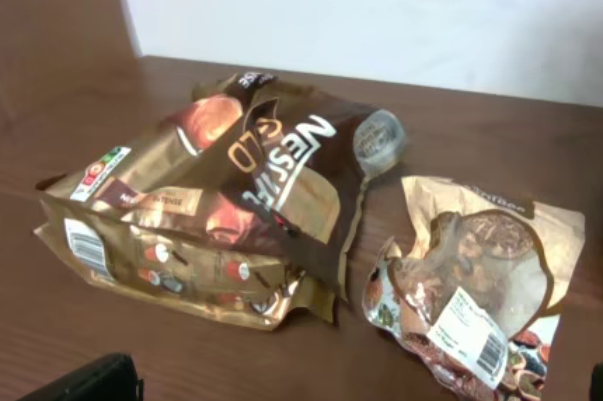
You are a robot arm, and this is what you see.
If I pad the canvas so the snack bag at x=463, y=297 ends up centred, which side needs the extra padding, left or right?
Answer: Right.
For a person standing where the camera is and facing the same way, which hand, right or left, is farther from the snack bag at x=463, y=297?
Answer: Left.
